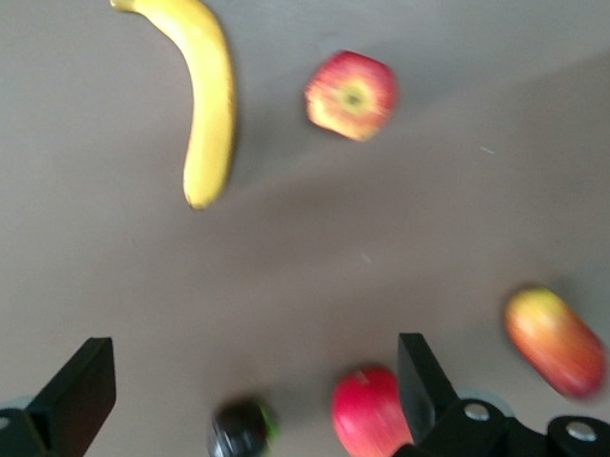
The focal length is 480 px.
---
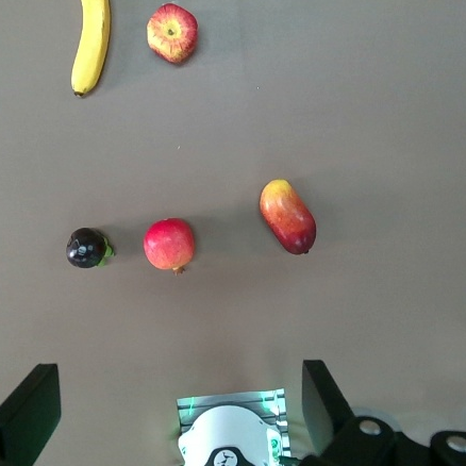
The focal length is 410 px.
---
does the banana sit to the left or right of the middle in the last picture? Left
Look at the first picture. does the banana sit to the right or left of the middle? Left
